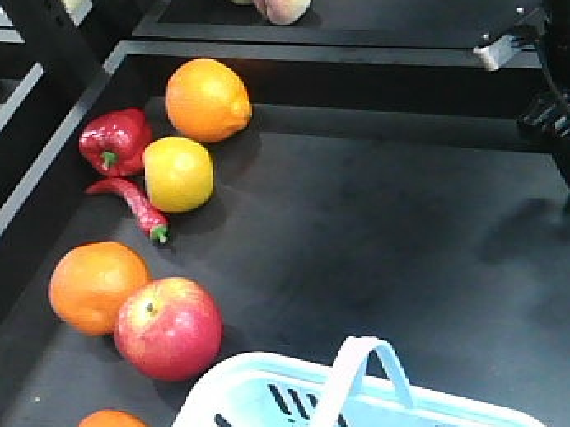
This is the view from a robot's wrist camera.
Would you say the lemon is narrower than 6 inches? Yes.
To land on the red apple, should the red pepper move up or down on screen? Down.
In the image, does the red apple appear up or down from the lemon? Down.
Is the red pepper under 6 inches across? Yes.
